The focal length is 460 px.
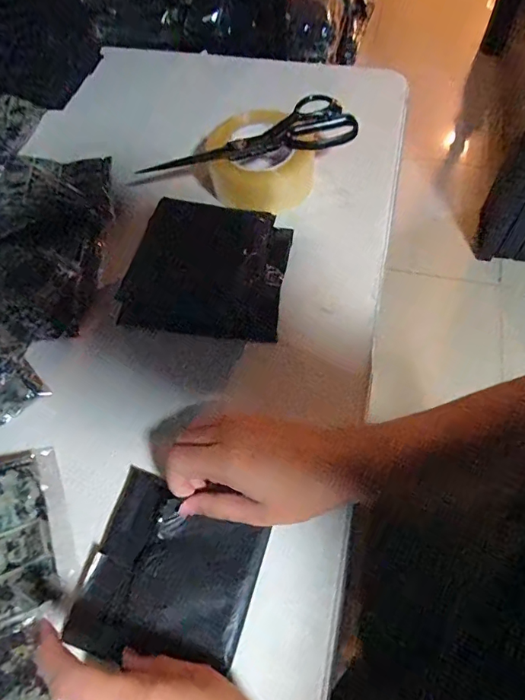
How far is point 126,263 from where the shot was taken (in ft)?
1.649

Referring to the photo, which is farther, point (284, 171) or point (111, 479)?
point (284, 171)

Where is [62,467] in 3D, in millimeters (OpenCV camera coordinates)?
(-179, 105, 413)

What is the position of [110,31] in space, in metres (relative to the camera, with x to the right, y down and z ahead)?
(-0.290, -0.609, 0.885)

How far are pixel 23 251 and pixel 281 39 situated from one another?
636mm

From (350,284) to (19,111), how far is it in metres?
0.516

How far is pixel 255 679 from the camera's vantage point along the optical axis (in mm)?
487

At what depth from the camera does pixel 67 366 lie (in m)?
0.453

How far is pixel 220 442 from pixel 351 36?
2168 mm

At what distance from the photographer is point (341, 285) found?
0.486m

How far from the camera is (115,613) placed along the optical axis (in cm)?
34.4

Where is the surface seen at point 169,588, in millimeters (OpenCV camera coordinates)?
(-70, 178, 346)

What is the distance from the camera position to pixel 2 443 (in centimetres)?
41.9

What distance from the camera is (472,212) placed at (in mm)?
1567

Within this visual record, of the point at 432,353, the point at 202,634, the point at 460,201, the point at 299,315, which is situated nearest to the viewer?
the point at 202,634

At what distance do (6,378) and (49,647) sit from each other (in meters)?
0.226

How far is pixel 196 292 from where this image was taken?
482 millimetres

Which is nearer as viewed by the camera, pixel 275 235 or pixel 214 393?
pixel 214 393

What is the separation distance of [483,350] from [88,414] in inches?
47.05

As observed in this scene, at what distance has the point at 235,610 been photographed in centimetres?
33.4

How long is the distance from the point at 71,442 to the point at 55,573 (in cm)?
11.0

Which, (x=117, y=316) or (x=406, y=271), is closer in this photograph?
(x=117, y=316)

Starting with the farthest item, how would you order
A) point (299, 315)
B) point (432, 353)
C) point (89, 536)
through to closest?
point (432, 353)
point (299, 315)
point (89, 536)
